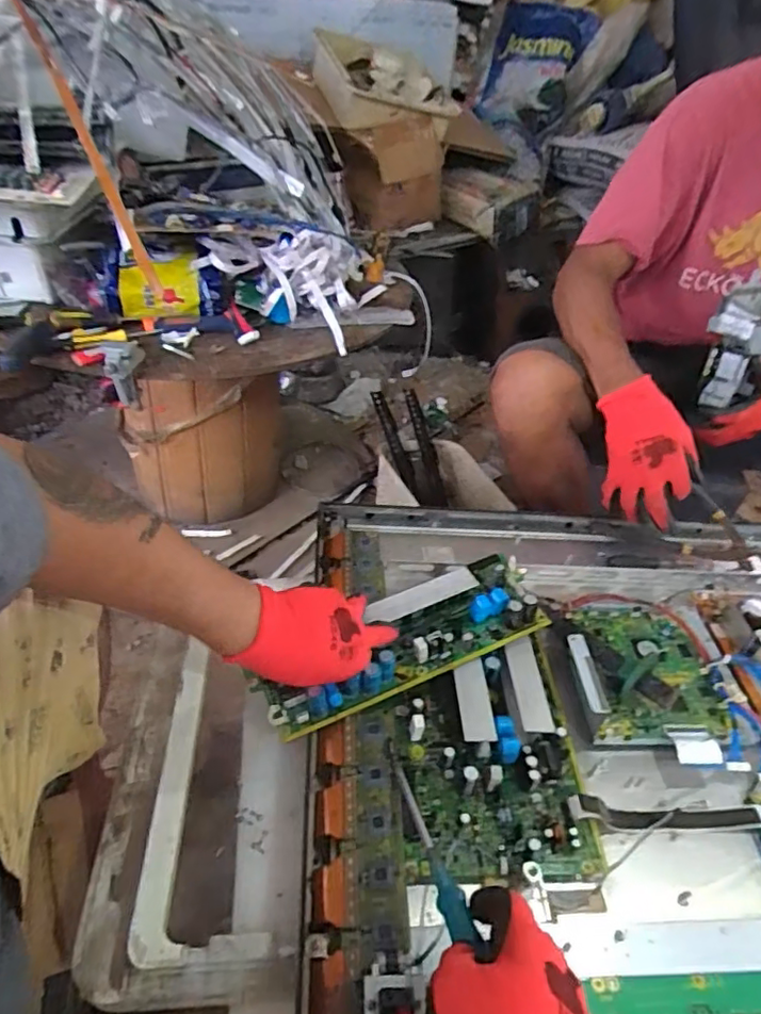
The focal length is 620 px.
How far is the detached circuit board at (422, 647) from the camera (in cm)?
62.8
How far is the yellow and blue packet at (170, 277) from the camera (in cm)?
84.6
